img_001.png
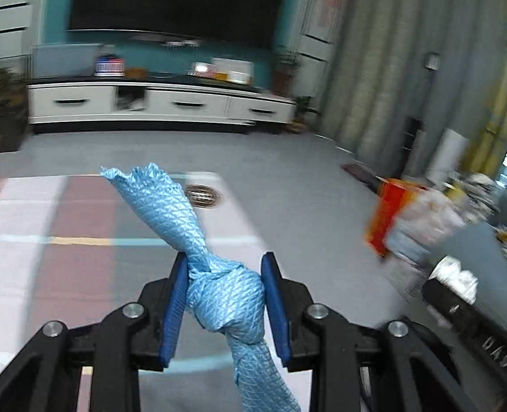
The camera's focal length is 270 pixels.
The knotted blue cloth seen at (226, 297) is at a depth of 11.4 cm.
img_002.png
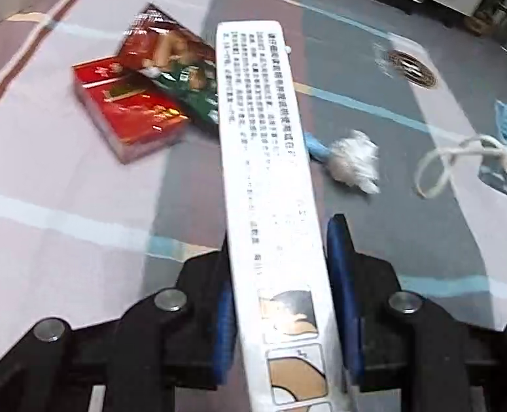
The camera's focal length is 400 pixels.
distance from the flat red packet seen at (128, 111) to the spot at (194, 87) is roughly 5.4 cm
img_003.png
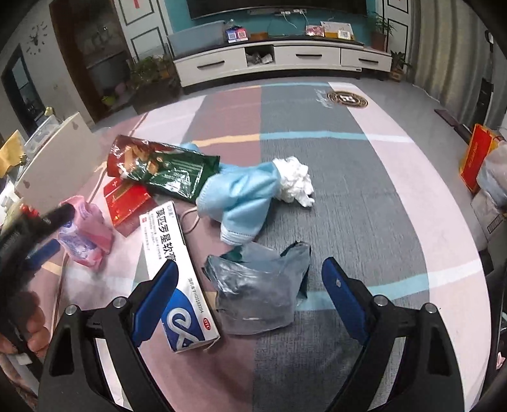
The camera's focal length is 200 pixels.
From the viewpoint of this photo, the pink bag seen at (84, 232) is 14.9 cm away.
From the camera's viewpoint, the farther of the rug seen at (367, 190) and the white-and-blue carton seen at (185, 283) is the rug.
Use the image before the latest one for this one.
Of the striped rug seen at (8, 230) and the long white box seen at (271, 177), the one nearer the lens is the long white box.
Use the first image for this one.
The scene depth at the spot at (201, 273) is 12.4 cm.
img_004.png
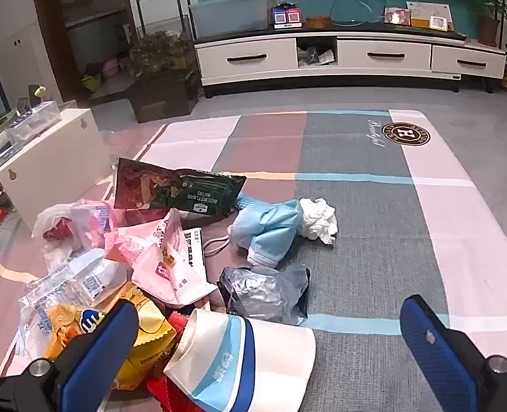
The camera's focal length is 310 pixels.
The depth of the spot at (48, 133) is 38.3 cm.
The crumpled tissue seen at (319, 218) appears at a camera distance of 29.3 cm.
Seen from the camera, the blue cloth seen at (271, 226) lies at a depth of 26.8 cm.
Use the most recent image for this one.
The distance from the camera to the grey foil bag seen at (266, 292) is 22.1 cm.
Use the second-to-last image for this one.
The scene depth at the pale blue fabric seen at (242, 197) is 13.5 cm.
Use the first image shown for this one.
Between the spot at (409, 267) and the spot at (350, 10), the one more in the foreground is the spot at (409, 267).
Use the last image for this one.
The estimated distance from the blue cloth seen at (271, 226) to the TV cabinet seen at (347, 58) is 173.5 cm.
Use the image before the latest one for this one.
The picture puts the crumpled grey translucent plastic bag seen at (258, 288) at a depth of 10.2 cm.
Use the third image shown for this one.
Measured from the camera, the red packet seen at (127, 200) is 19.4 cm away.
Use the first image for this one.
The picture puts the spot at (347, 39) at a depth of 220.1 cm.
